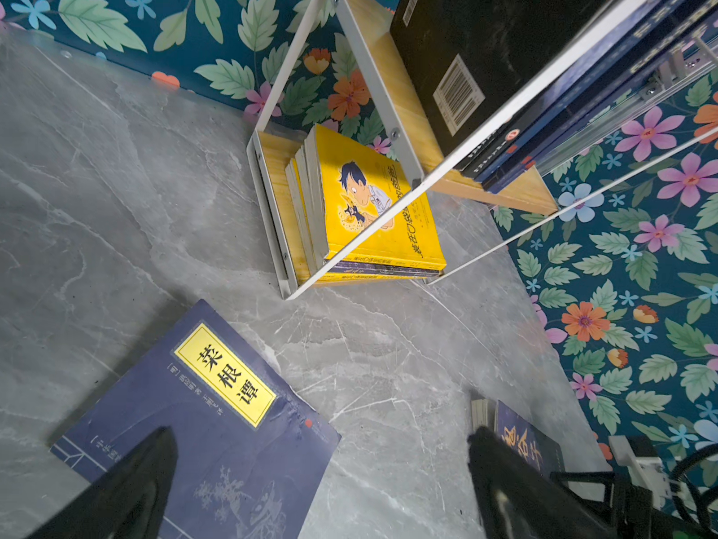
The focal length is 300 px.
The yellow label at x=226, y=375 lies, in relation to the flat yellow book at x=368, y=205, on the left side of it in the image.
Sliding the yellow label at x=226, y=375 over to the flat yellow book at x=368, y=205 would move it in the image in this vertical direction: up.
